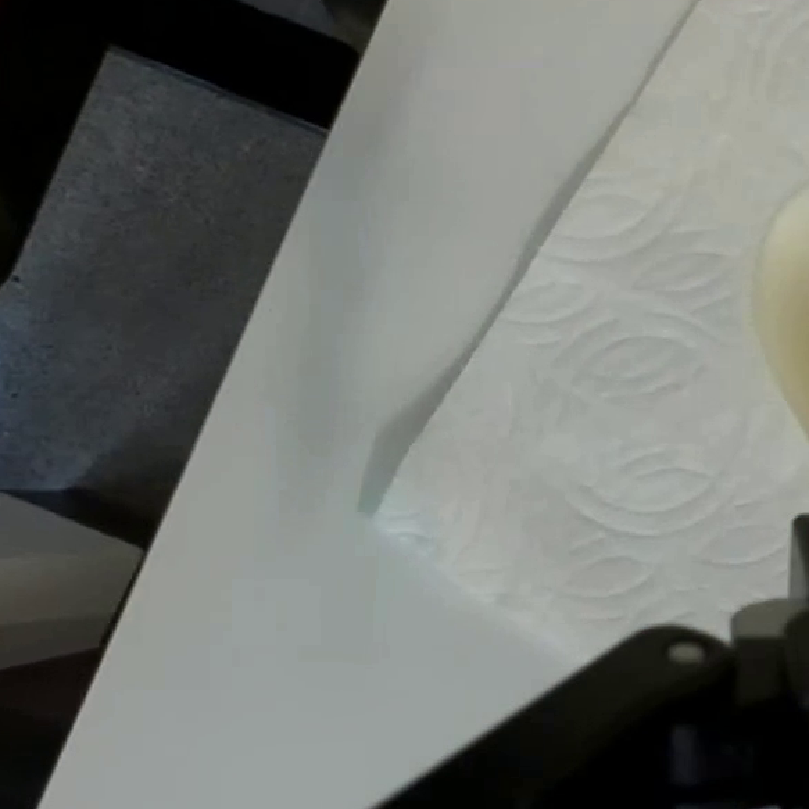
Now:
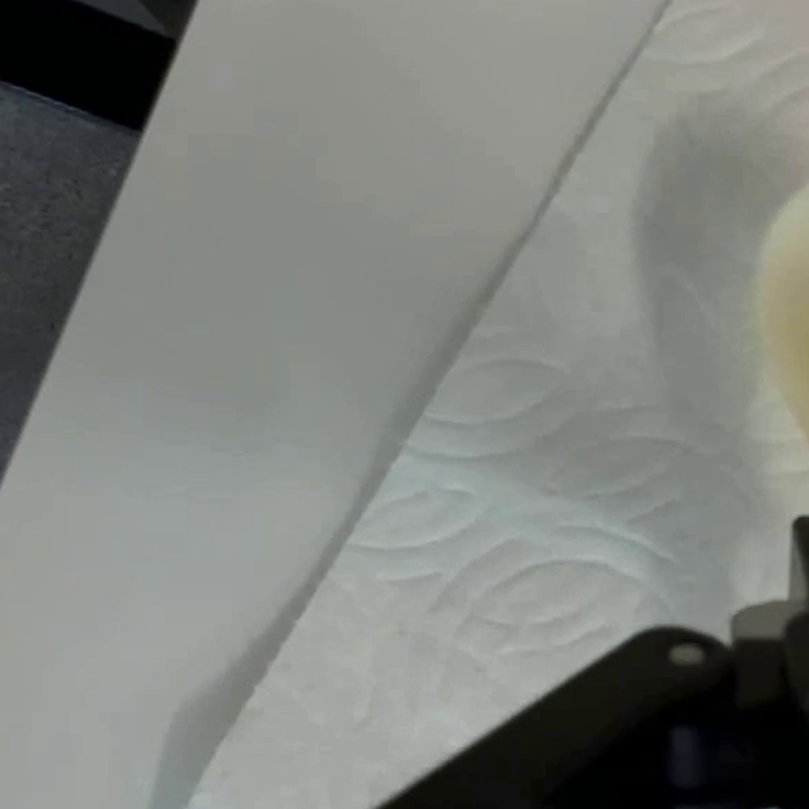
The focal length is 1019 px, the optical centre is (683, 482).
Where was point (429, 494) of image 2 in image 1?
[555, 285]
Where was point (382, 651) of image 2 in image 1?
[520, 391]
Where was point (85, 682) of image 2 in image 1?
[323, 403]
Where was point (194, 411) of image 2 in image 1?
[400, 223]
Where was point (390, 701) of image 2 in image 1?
[524, 426]
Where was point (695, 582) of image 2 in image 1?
[738, 354]
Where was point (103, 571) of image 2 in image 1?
[337, 329]
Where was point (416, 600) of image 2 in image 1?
[544, 357]
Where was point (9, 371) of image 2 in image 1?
[151, 321]
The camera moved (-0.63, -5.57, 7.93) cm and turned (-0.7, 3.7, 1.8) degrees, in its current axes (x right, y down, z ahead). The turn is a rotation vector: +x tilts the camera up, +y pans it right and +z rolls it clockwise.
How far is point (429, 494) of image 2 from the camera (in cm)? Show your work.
Match in image 1: (555, 285)
Lens distortion: small
Without the rotation = (555, 285) rotated by (0.7, -3.7, -1.8) degrees = (481, 275)
Parallax in y = 275 - 494 = -219 px
Pixels from centre = 275 - 482 = -207 px
Depth = (focal length * move down - pixels from centre * move ahead) / parallax = (1019 * (-5.57) - (-207) * 7.93) / (-219) = (-5675.83 - (-1641.51)) / (-219) = -4034.32 / (-219) = 18.4 cm
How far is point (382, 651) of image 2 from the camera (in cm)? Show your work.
Match in image 1: (520, 391)
Lens distortion: small
Without the rotation = (520, 391) rotated by (0.7, -3.7, -1.8) degrees = (448, 383)
Parallax in y = 383 - 651 = -268 px
Pixels from centre = 383 - 482 = -99 px
Depth = (focal length * move down - pixels from centre * move ahead) / parallax = (1019 * (-5.57) - (-99) * 7.93) / (-268) = (-5675.83 - (-785.07)) / (-268) = -4890.76 / (-268) = 18.2 cm
